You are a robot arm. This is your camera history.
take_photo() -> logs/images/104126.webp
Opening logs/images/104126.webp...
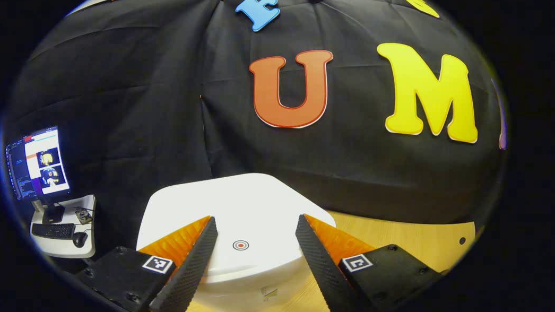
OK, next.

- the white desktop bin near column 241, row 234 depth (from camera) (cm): 14.1
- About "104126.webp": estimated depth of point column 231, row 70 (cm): 60.1
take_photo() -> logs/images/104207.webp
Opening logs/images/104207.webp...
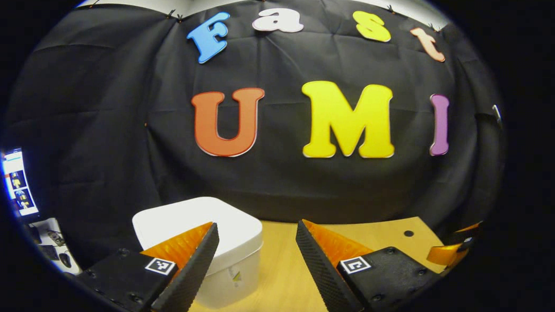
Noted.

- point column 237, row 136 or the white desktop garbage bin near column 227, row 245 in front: white desktop garbage bin near column 227, row 245
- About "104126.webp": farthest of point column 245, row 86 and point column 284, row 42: point column 245, row 86
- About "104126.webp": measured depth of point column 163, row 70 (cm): 52.5
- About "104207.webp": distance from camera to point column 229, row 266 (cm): 19.6
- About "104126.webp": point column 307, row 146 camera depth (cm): 51.8
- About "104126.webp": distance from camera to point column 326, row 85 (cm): 44.8
